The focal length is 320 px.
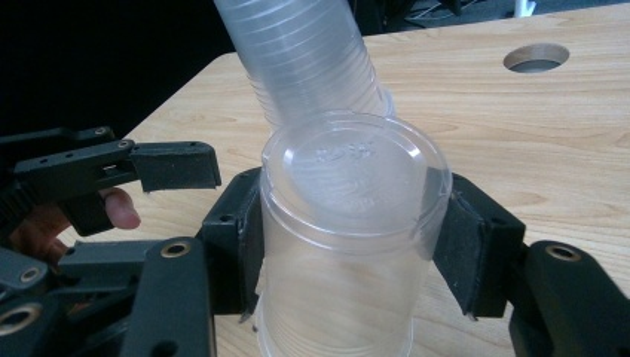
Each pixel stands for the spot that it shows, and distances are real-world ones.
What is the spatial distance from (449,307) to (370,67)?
0.441ft

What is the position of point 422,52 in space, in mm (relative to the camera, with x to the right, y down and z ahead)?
(126, -145, 374)

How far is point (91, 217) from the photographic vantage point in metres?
0.170

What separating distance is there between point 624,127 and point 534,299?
0.228 m

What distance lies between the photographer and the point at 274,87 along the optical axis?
143 mm

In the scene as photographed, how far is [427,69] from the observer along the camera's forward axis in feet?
1.142

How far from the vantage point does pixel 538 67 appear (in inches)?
11.76

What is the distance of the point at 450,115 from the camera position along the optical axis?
0.931 feet

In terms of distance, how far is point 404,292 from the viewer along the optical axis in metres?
0.091

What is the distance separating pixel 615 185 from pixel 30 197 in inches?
12.31

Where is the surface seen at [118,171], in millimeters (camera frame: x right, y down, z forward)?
(-99, -3, 161)

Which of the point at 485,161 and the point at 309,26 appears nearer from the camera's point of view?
the point at 309,26

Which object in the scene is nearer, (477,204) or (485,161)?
(477,204)

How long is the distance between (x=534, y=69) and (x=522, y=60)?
0.019 m

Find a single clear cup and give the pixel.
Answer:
(349, 223)

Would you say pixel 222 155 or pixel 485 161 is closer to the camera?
pixel 485 161

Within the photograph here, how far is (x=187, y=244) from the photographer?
0.220ft

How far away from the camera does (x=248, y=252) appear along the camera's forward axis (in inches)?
2.98
